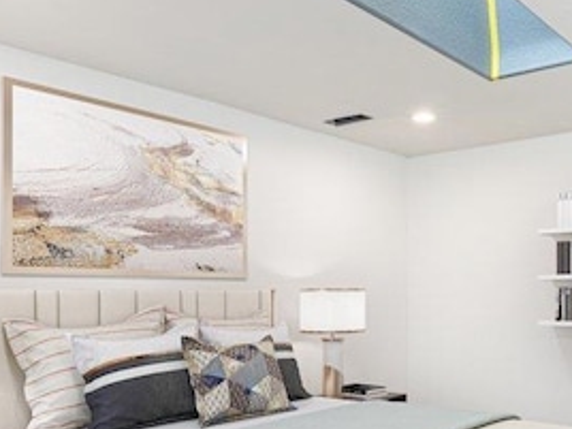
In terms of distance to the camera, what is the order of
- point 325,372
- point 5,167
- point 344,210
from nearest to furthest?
point 5,167 < point 325,372 < point 344,210

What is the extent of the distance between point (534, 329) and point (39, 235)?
3460 mm

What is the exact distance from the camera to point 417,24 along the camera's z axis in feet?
10.3

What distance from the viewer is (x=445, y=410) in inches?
122

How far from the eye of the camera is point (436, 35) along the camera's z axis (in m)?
3.27

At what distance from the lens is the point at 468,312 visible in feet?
17.3

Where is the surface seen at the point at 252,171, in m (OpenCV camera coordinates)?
(-0.19, -0.27, 4.55)

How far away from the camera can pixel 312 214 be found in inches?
194

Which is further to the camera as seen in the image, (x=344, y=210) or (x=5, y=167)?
(x=344, y=210)

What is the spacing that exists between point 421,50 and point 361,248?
7.49 ft

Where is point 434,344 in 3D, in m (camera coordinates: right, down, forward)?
(1.27, 1.11, 5.48)

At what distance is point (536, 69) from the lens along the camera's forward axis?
354 centimetres

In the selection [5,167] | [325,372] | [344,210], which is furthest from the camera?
[344,210]

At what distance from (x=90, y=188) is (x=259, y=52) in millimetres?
1140

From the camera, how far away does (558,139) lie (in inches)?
192

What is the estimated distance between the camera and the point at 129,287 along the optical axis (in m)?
3.83

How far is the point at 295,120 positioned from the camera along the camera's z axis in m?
4.73

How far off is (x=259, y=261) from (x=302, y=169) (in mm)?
791

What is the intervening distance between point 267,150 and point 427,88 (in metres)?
1.24

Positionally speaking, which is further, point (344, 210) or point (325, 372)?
point (344, 210)

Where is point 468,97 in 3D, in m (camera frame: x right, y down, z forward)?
(1.12, -0.71, 4.03)

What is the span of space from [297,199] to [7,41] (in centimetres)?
205
